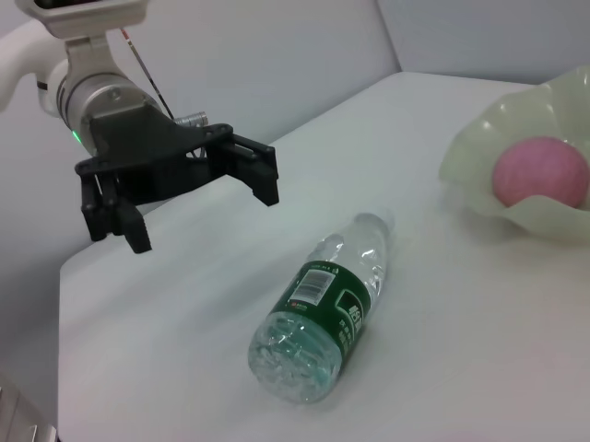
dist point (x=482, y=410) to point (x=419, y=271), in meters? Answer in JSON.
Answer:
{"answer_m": 0.143}
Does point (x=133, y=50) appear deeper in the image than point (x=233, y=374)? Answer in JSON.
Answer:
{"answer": true}
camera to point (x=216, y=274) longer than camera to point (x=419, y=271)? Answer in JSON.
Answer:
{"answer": true}
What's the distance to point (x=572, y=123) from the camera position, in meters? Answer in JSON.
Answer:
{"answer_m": 0.482}
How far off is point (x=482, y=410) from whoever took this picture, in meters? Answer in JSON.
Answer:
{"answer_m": 0.311}
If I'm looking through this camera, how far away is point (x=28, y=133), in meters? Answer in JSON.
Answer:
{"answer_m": 0.750}
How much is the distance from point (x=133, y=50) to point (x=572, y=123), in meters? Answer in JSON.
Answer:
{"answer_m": 0.563}
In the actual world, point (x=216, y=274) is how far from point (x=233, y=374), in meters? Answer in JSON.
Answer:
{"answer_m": 0.162}
